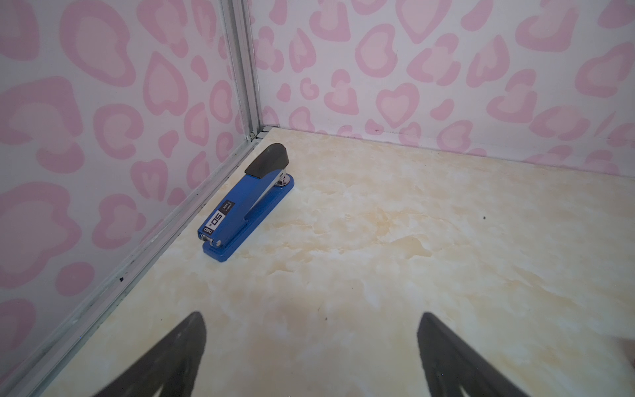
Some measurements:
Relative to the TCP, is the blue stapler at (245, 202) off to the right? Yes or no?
no

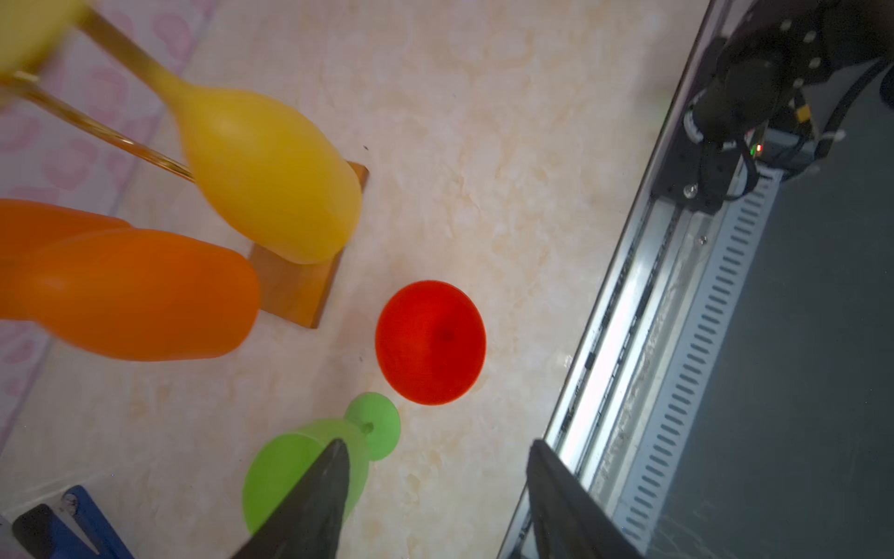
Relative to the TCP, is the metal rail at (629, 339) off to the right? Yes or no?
yes

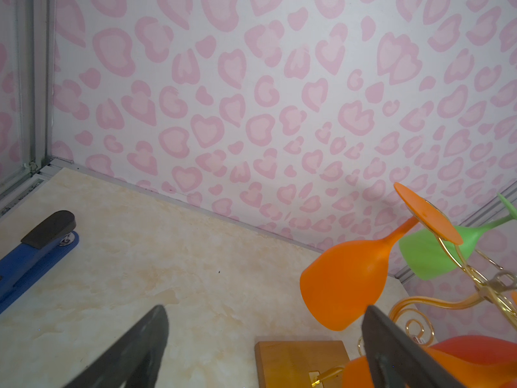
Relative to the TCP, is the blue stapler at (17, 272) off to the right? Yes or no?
no

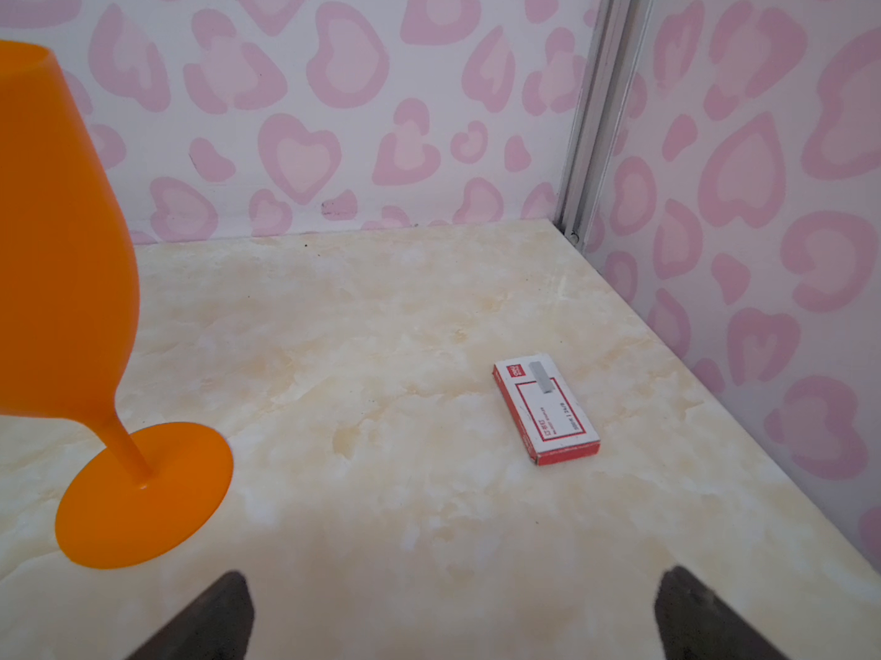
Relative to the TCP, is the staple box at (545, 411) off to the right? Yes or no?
yes

